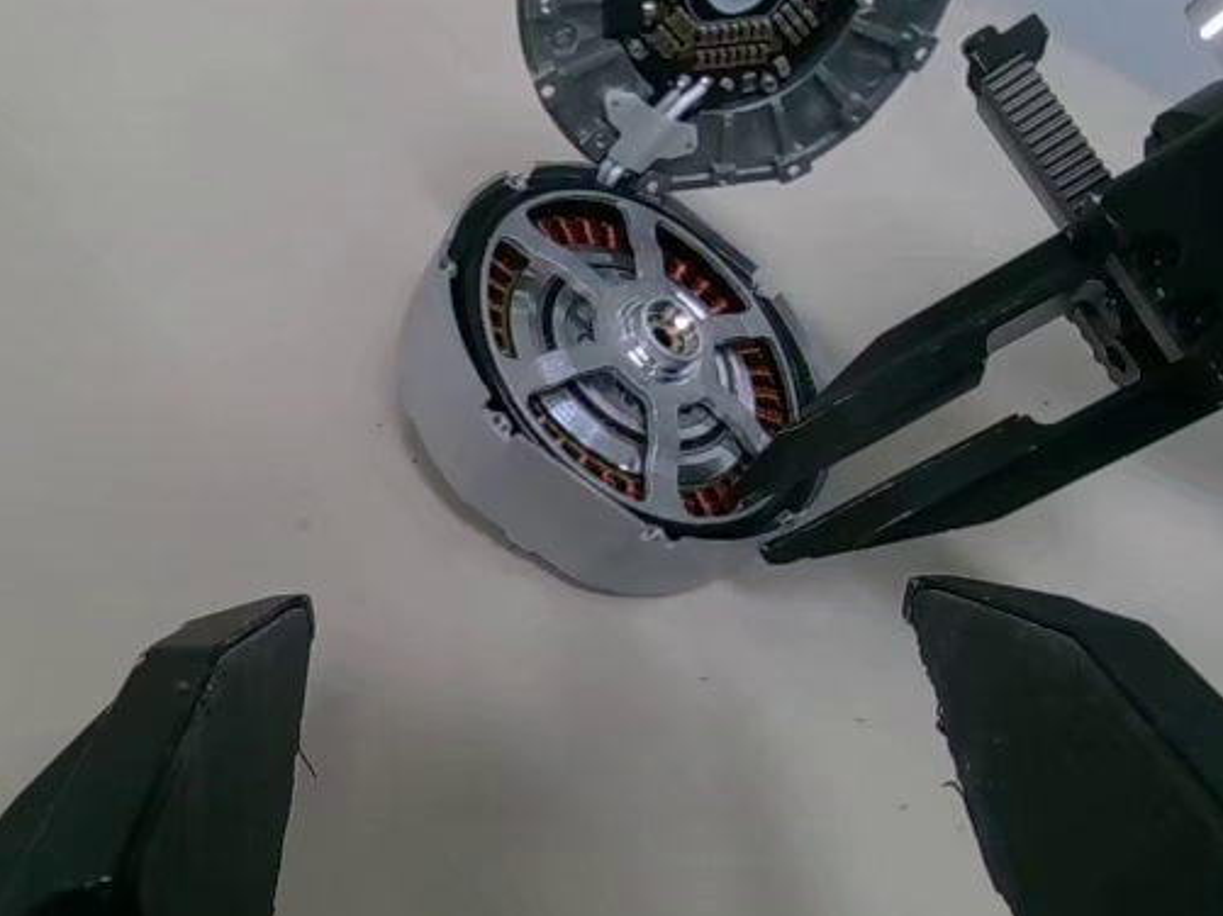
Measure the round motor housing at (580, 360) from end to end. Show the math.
Physical size ~ 8.0 cm
Opposite edges: (445, 246), (778, 527)
Apparent size = sqrt((778 - 445)**2 + (527 - 246)**2) = 436 px
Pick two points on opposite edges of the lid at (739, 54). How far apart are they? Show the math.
Physical size ~ 7.2 cm
Opposite edges: (527, 54), (929, 54)
Apparent size = 929 - 527 = 402 px
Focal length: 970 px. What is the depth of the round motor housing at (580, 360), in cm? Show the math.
Distance = focal length * physical size / apparent size = 970 * 8.0 / 436 = 17.8 cm
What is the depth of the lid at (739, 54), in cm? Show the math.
Distance = focal length * physical size / apparent size = 970 * 7.2 / 402 = 17.4 cm
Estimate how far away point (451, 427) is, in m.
0.168
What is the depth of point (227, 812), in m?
0.076
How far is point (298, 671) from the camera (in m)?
0.100
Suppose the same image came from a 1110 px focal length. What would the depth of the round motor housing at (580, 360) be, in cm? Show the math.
Distance = focal length * physical size / apparent size = 1110 * 8.0 / 436 = 20.4 cm
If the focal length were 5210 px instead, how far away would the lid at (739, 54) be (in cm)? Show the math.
Distance = focal length * physical size / apparent size = 5210 * 7.2 / 402 = 93.3 cm
